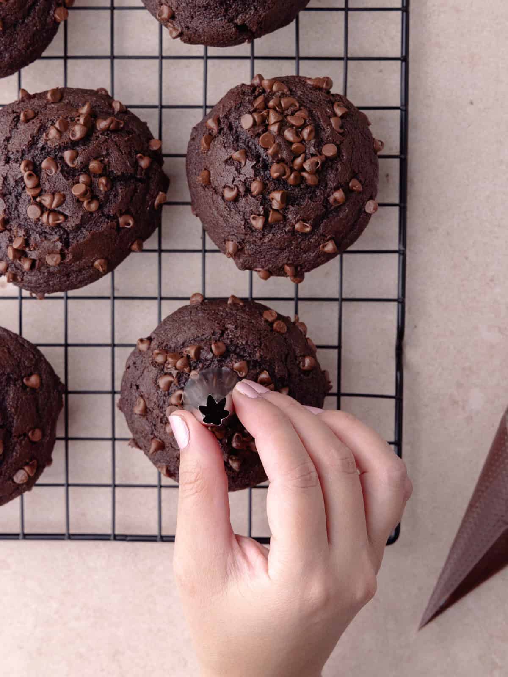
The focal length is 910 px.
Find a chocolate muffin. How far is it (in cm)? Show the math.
Position in the image: (206, 350)
Endpoints: (127, 418), (305, 332)
Apparent span = √((305 − 127)² + (418 − 332)²) = 198 px
True span ≈ 7.5 cm
Distance = focal length × true span ÷ apparent span = 910 × 7.5 ÷ 198 = 34.5 cm
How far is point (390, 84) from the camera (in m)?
0.392
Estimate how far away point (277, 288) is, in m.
0.397
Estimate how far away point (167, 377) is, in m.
0.336
